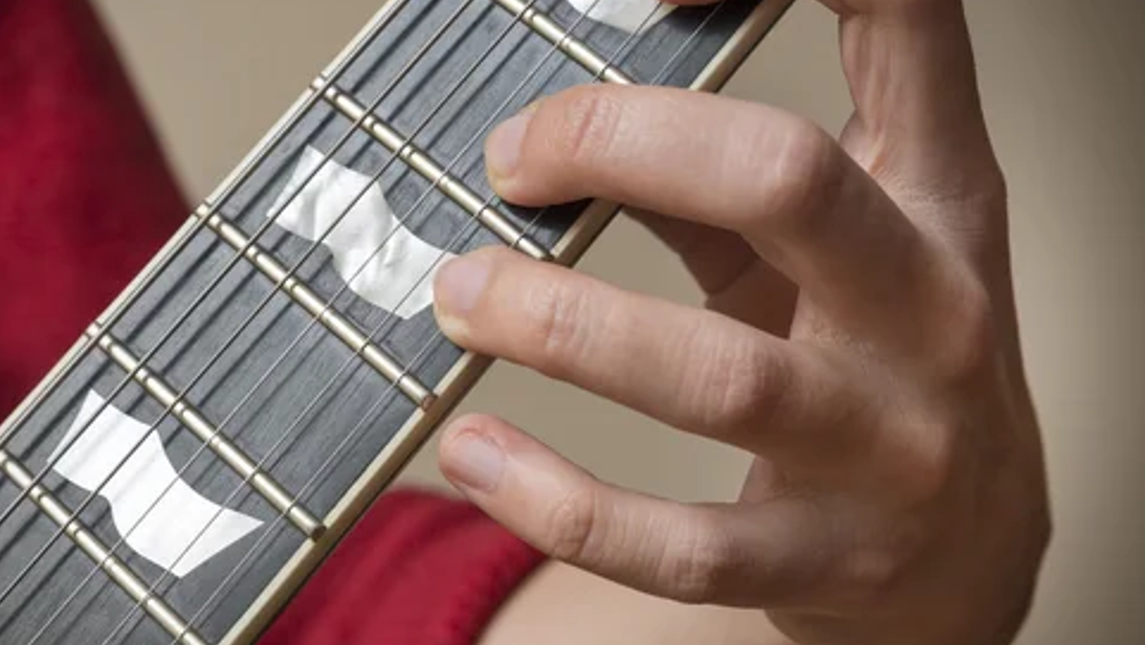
What is the depth value of the fret marker inlay at (x=146, y=491)? Give it in cm. Answer: 31.2 centimeters
